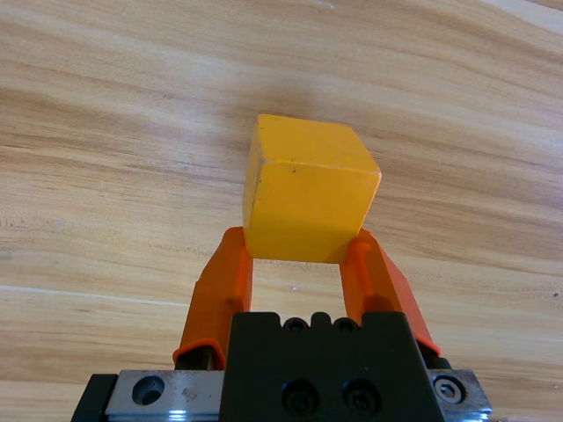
Question: Give the depth of the yellow cube at (308,188) relative to the camera. Use cm.
Answer: about 10.7 cm

Question: Which is more close to camera, pixel (24,238) or pixel (267,63)?
Answer: pixel (267,63)

Question: In this image, is pixel (549,108) over 40 cm away from the camera? True or false?
Answer: false

